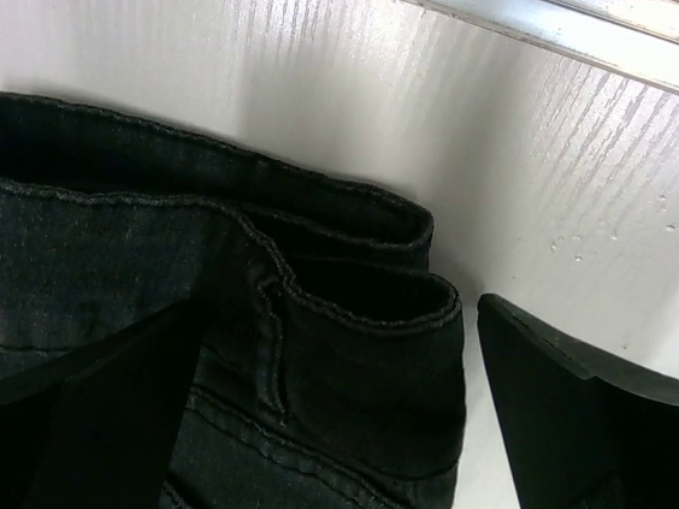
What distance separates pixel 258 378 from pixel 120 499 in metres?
0.050

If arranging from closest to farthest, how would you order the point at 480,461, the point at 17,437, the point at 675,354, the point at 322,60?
the point at 17,437 → the point at 322,60 → the point at 675,354 → the point at 480,461

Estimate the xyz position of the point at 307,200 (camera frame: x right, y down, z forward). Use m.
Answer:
(-0.009, -0.016, 0.142)

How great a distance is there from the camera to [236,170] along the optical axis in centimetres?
14.2

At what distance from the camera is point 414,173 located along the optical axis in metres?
0.137

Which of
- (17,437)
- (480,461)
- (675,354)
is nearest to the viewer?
(17,437)

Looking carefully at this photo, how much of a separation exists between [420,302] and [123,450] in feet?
0.265

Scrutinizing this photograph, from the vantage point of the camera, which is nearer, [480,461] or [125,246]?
[125,246]

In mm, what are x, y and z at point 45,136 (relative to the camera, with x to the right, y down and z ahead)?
(-90, -36, 146)

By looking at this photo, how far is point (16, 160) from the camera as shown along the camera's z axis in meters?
0.149

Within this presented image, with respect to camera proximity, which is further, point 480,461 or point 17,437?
point 480,461

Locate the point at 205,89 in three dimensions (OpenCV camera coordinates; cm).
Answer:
(-3.8, -4.7, 13.5)

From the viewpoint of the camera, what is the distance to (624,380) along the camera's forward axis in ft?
0.261

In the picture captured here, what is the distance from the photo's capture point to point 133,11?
0.419ft

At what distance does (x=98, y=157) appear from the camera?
146mm

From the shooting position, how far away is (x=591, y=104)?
0.119 metres

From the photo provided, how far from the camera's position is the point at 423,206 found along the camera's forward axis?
0.141 m

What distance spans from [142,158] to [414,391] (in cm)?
10.4

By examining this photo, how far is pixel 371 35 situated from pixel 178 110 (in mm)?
60

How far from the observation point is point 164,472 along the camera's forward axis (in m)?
0.122

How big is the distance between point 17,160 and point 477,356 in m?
0.163

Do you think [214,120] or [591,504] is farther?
[214,120]

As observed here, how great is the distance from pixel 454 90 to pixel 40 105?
12.0 cm
